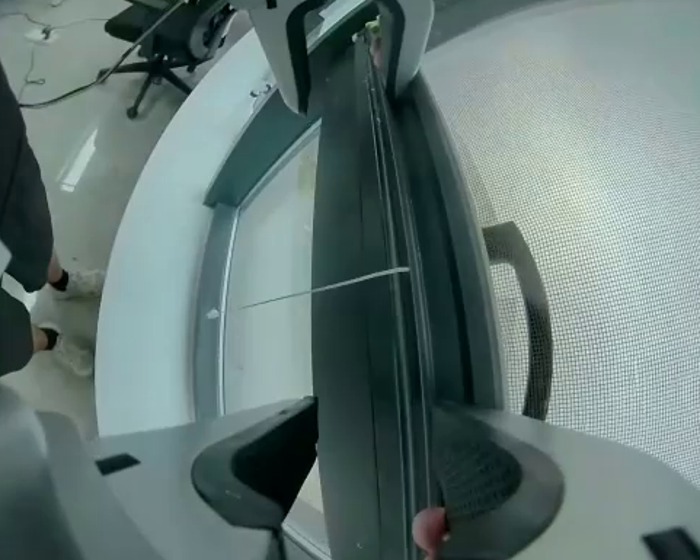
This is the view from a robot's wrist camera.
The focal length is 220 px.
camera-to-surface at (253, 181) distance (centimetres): 64
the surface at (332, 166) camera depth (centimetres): 20
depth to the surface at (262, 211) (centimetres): 62
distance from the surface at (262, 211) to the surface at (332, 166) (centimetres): 49
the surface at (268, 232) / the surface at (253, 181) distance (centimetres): 21
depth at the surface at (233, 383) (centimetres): 58
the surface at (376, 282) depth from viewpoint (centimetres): 13
